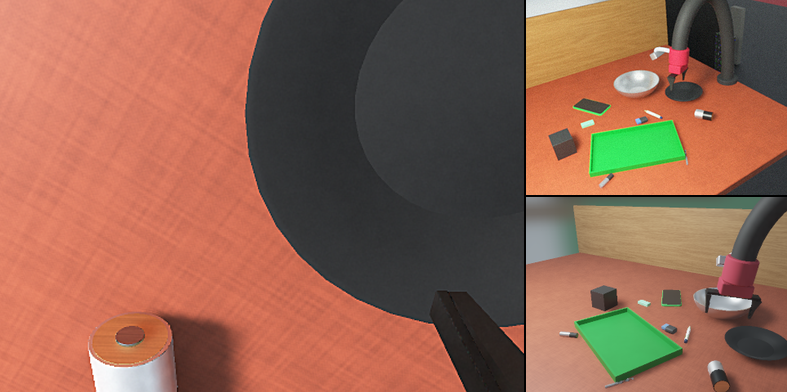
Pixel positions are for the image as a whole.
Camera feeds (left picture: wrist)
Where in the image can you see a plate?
(484, 120)

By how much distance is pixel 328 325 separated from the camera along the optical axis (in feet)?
0.820

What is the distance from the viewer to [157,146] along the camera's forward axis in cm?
21.5

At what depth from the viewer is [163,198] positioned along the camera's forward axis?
22.5 centimetres

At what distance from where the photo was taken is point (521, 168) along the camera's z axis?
0.690 ft

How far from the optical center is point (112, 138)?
214 millimetres

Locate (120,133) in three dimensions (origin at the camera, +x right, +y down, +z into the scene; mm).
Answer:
(-50, -22, 213)

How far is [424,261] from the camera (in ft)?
0.718

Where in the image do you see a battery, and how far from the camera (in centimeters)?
[137,391], 22.7 centimeters

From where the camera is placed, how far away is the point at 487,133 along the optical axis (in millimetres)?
205

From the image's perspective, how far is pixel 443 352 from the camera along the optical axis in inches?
10.01
